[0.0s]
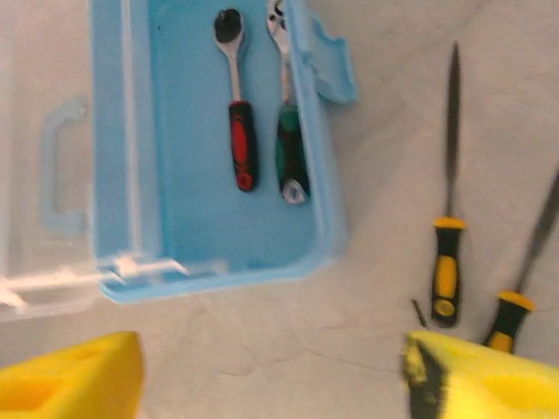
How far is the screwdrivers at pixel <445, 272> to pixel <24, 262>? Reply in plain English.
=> About 37.1cm apart.
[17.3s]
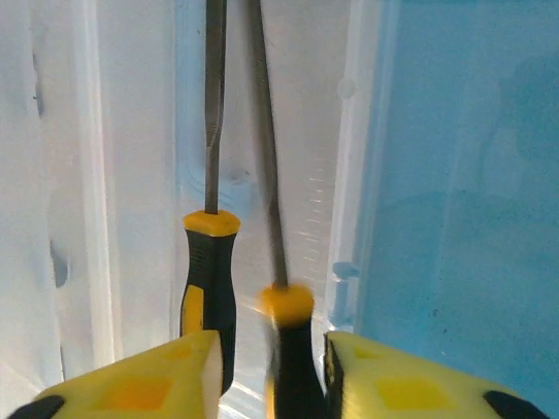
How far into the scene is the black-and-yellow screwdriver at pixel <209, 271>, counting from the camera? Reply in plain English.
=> Somewhere near 12.1cm.
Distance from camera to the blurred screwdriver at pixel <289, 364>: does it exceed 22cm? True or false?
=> false
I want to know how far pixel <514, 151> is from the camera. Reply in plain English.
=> Somewhere near 14.4cm.
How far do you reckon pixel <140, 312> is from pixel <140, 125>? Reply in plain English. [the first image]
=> approx 16.1cm
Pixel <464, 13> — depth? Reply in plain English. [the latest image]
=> I'd say 14.3cm.
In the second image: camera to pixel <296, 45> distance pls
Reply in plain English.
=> Looks like 18.1cm.
